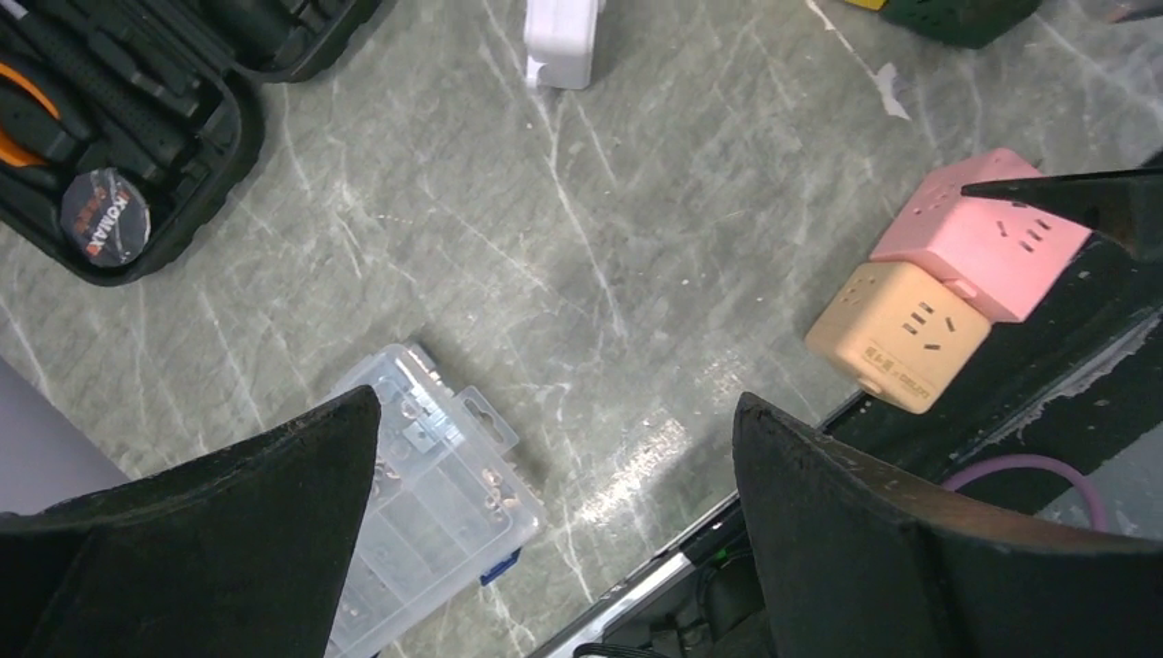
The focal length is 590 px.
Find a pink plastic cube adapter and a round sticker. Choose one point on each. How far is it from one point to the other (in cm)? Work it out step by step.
Pink plastic cube adapter: pixel (994, 247), depth ≈ 27.0 cm
Round sticker: pixel (103, 206), depth ≈ 32.8 cm
Gap in the image plane ≈ 45.9 cm
Depth gap = 32.8 − 27.0 = 5.8 cm
Distance = √(gap in the image plane² + depth gap²) = √(45.9² + 5.8²) = 46.3 cm
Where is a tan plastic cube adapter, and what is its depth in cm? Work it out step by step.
Location: (898, 332)
Edge pixels: (840, 289), (954, 375)
Apparent size = √((954 − 840)² + (375 − 289)²) = 143 px
Real size ≈ 6.9 cm
Depth = focal length × real size ÷ apparent size = 590 × 6.9 ÷ 143 = 28.5 cm
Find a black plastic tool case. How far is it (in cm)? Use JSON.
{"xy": [207, 47], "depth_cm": 30.9}
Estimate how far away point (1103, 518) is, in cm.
34.6
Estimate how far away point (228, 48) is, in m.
0.310
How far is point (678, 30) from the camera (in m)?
0.322
